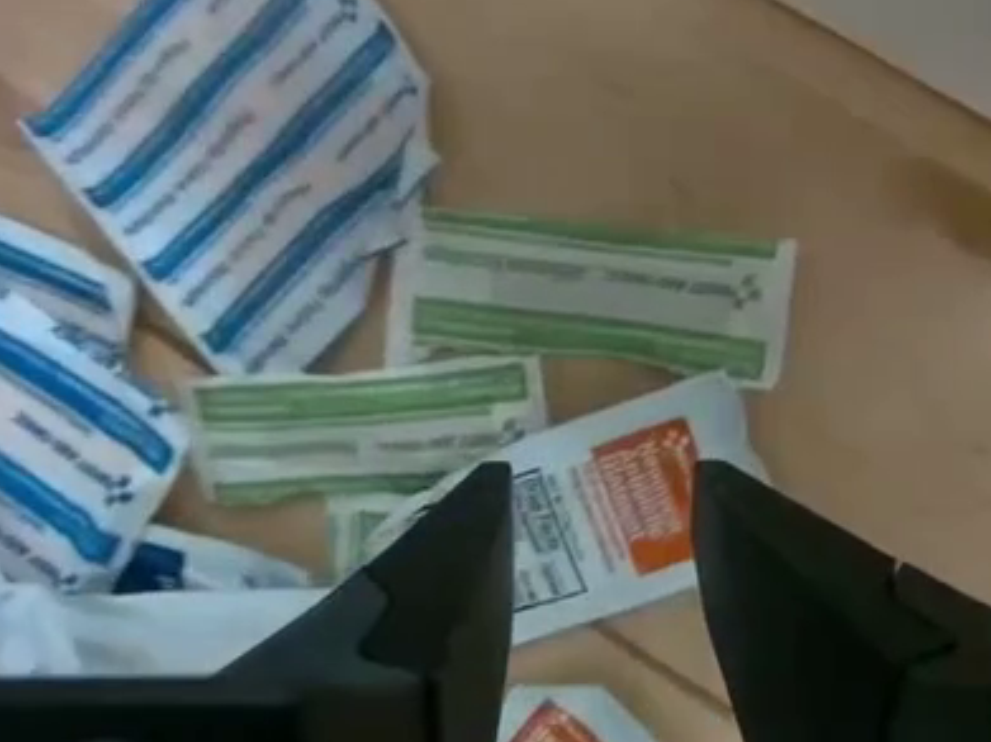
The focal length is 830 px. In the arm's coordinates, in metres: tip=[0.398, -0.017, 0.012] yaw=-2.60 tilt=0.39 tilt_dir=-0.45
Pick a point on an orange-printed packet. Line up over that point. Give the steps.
Orange-printed packet: pixel (609, 522)
Going straight down, the gripper lands at: (635, 482)
Gap right in the image ≈ -0.004 m
Gap up in the image ≈ -0.007 m
Image right, in the arm's axes = (cos(yaw), sin(yaw)) = (cos(-2.60), sin(-2.60)) = (-0.857, -0.516)
Image up, in the arm's axes = (-sin(yaw), cos(yaw)) = (0.516, -0.857)
Move = gap right × image right + gap up × image up = -0.004 × (-0.857, -0.516) + (-0.007) × (0.516, -0.857) = (0.000, 0.008) m
Goal = tip + move = (0.398, -0.017) + (0.000, 0.008) = (0.398, -0.009) m
Length of the move = √(0.000² + 0.008²) = 0.008 m
Lined up already (within 0.02 m)? 0.008 < 0.02, so yes
